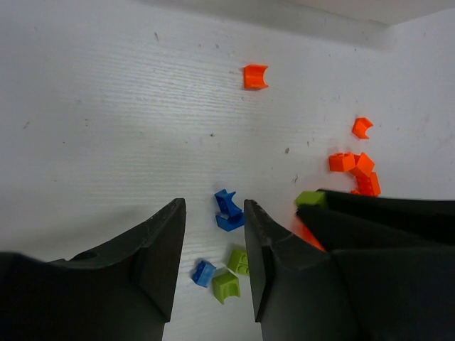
Suppose a tracker confused the two and placed the small orange brick near 340,161 at the small blue brick near 202,276's location. In the image, is its error toward the right or left?
Answer: Left.
If the robot kept only the left half of the image, would the small orange brick near 340,161 still be visible?
Answer: No.
In standard image coordinates, where y grows downward, which of the small blue brick near 202,276 or the small orange brick near 340,161 has the smaller y value?
Answer: The small orange brick.
Trimming the picture strip by strip from its bottom, does the small orange brick near 340,161 survive longer than the small blue brick near 202,276?
Answer: Yes.
